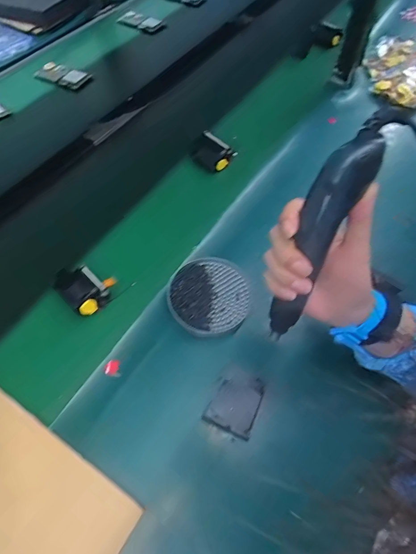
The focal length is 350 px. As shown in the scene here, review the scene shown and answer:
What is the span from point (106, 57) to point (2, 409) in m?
1.297

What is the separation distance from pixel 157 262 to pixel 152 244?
3.8 cm

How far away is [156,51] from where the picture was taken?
1334 mm

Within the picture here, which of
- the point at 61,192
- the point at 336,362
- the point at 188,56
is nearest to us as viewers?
the point at 336,362

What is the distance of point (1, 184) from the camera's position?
67.7cm

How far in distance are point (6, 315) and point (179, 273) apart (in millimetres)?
453

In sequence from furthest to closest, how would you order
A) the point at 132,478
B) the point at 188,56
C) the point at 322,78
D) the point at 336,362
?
the point at 188,56
the point at 322,78
the point at 336,362
the point at 132,478

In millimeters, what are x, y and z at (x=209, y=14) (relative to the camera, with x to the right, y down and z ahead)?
(3, -798, 1058)

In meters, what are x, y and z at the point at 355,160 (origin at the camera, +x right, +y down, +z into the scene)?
(0.115, -0.090, 0.270)

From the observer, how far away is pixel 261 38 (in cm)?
94.3

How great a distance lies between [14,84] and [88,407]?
0.790m

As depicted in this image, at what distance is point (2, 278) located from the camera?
709mm

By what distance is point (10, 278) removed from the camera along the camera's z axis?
2.338 ft

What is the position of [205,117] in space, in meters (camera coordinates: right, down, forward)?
(-0.008, -0.642, 1.397)

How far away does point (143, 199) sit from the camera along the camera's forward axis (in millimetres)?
631

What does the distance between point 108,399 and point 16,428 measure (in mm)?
105

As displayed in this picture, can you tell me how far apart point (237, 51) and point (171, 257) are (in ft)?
2.555

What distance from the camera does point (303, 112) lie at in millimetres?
942

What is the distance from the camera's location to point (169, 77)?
1.397m

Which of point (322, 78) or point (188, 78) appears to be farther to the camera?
point (188, 78)

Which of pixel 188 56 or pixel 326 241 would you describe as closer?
pixel 326 241

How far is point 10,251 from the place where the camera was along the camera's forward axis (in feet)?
2.306

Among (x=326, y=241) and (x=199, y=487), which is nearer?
(x=326, y=241)
